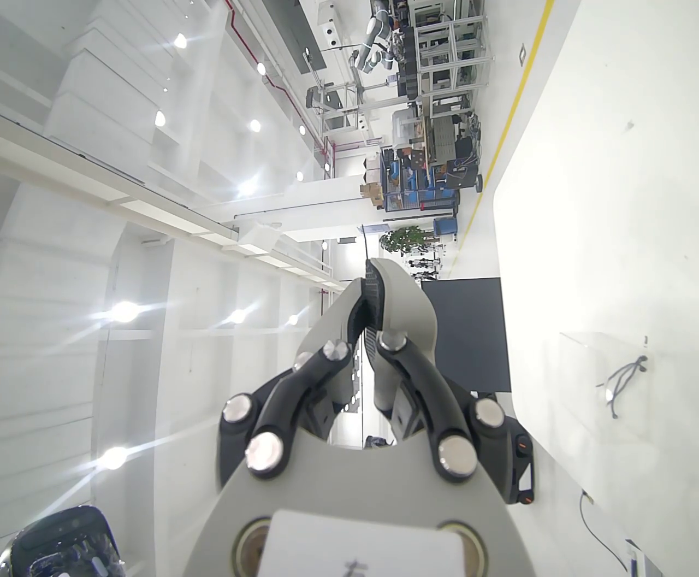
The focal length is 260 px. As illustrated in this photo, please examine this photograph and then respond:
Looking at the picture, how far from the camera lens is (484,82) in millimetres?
3059

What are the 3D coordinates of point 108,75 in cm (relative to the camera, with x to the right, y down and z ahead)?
(-262.7, -201.6, 230.1)

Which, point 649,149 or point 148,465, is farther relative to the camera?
point 148,465

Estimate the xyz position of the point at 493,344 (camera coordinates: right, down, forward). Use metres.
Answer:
(0.838, 0.456, 1.693)

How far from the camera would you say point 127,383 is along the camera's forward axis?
256.0cm

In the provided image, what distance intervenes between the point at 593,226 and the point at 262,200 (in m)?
4.69

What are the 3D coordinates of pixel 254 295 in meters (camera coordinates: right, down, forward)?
(-1.783, 0.357, 4.213)

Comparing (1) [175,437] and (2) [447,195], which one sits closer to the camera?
(1) [175,437]

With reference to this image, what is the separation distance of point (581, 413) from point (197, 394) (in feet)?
13.18

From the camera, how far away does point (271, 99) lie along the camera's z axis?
4.40 metres

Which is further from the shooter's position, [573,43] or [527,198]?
[527,198]

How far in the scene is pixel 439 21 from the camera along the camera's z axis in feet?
9.93

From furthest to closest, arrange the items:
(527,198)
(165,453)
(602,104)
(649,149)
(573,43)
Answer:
(165,453) → (527,198) → (573,43) → (602,104) → (649,149)

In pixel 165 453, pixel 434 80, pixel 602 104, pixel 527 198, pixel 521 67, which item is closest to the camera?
pixel 602 104

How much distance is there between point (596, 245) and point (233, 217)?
467.3cm

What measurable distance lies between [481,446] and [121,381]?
12.271 ft

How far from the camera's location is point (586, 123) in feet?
1.01

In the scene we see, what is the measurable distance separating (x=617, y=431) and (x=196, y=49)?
4.94 m

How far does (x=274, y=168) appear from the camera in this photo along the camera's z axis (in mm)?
4653

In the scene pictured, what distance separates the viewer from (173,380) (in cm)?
294.1

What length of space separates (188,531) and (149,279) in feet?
10.48

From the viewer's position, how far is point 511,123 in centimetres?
237.9

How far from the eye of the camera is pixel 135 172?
2.63m
